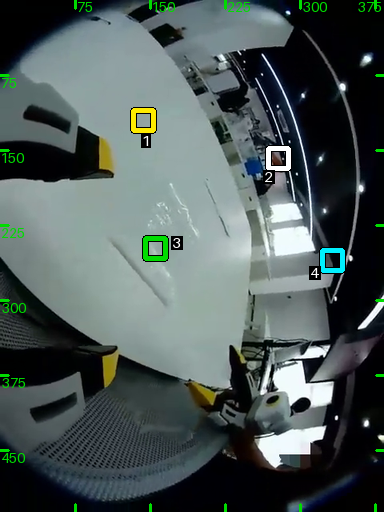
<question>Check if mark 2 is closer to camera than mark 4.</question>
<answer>no</answer>
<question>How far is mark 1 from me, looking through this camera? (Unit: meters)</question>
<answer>Depth: 0.30 m.</answer>
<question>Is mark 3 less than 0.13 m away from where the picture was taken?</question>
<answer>no</answer>
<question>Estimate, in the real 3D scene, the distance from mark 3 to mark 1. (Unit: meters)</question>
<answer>Straight line: 0.32 m.</answer>
